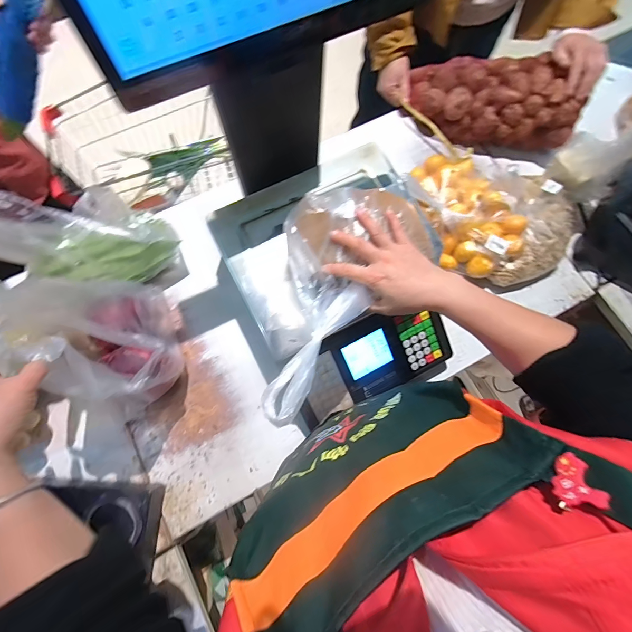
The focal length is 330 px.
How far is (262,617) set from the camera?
227 millimetres

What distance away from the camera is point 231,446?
0.632 m

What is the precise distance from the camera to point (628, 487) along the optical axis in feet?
0.614

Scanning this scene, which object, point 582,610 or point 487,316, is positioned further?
point 487,316

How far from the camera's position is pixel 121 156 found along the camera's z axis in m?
1.105

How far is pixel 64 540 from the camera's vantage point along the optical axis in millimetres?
297

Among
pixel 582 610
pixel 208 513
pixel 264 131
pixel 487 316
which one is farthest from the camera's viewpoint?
pixel 208 513

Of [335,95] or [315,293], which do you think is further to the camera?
[335,95]

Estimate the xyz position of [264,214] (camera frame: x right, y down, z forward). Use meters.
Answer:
(-0.091, -0.180, 0.581)

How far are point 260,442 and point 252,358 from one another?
16.6cm

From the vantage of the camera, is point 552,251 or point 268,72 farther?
point 552,251

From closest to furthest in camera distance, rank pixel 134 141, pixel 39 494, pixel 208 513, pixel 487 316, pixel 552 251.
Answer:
pixel 39 494
pixel 487 316
pixel 208 513
pixel 552 251
pixel 134 141

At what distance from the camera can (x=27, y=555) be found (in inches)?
10.99

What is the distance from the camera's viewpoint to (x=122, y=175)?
1.150 metres

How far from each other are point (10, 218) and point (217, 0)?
0.456 m

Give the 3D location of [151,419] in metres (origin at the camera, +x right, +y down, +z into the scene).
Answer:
(-0.325, 0.204, 0.645)

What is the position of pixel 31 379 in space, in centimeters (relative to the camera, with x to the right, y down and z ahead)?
(-28.1, 6.2, 32.3)

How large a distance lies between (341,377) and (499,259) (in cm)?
40.2

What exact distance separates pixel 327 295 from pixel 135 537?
493 mm

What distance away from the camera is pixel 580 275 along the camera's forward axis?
28.40 inches

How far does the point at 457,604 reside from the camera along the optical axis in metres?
0.194

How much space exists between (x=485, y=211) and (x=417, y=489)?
2.020 ft

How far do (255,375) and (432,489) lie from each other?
479 millimetres
